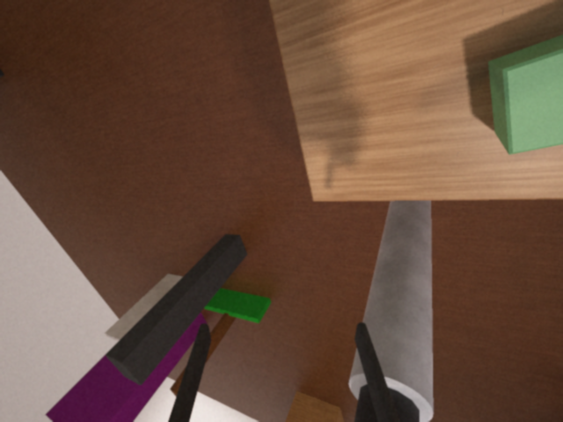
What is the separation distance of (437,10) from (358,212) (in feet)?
3.978

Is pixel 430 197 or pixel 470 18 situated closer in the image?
pixel 470 18

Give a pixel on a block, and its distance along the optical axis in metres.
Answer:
(529, 97), 0.104 metres

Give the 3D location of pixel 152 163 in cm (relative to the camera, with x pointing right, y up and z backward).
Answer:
(-88.4, 32.9, -178.5)

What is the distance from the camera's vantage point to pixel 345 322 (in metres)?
1.794

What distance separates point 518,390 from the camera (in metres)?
1.457

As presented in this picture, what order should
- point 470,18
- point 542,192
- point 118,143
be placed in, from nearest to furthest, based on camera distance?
point 470,18 < point 542,192 < point 118,143

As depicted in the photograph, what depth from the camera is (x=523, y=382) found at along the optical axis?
141.2 cm

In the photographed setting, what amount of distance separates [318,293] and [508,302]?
0.986 meters

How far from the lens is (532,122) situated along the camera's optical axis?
0.108 metres

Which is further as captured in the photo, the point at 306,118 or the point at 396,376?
the point at 396,376

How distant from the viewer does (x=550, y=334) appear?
120.2cm

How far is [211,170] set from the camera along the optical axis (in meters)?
1.580

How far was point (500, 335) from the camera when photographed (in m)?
1.318

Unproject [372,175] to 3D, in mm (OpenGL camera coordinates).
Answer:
(66, 26, -187)

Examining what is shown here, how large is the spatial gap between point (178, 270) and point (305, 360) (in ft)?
4.656

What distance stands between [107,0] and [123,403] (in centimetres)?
268.4

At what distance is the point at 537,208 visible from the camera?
0.967 meters
